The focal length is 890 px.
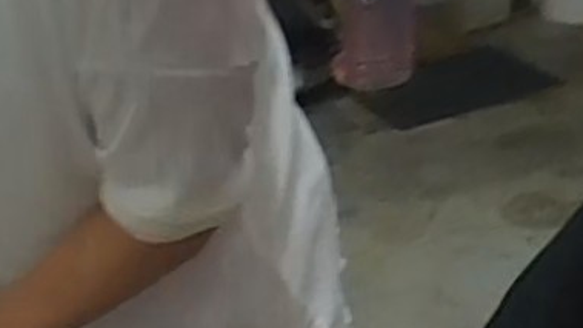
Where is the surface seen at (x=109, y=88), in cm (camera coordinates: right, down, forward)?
(-10.1, -4.2, 48.9)

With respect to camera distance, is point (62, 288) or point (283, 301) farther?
point (283, 301)

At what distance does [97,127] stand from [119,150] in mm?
23

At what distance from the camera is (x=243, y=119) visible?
523 mm

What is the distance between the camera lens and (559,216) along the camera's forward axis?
252.5 cm

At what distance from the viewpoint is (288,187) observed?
0.681m

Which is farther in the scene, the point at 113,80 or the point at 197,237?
the point at 197,237

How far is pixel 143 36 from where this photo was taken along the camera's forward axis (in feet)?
1.475

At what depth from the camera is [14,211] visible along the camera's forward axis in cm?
67.8

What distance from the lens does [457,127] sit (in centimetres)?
282.0

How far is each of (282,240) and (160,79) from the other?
24.2 cm

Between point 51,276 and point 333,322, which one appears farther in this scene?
point 333,322

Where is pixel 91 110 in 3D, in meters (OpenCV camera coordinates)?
(-0.118, -0.032, 0.520)

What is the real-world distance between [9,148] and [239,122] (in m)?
0.186

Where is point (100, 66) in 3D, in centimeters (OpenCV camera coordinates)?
(-10.3, -5.2, 47.7)

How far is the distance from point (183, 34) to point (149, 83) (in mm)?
46

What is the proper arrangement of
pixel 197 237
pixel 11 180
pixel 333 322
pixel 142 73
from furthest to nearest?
1. pixel 333 322
2. pixel 11 180
3. pixel 197 237
4. pixel 142 73

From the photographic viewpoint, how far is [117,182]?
0.533 metres

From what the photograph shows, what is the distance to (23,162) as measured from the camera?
614 mm

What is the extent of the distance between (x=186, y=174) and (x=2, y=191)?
221 mm

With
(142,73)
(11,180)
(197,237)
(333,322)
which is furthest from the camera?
(333,322)

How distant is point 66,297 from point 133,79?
189 millimetres

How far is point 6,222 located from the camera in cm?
69.2
